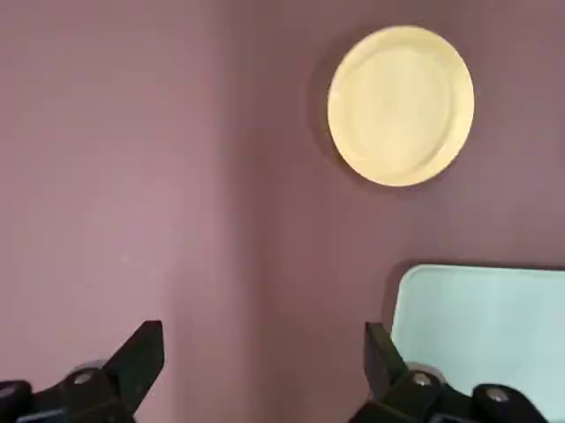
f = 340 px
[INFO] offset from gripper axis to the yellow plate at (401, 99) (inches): right 6 and up 6
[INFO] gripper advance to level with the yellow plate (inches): 12
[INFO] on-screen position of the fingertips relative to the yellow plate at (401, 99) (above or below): below
